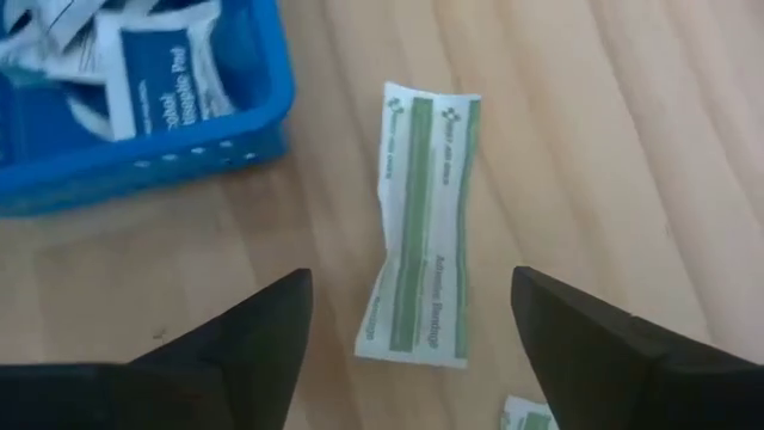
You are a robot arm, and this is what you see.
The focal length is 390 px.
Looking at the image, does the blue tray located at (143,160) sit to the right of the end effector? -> no
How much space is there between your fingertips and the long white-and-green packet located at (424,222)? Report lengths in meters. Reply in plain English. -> The separation between the fingertips and the long white-and-green packet located at (424,222) measures 0.027 m.
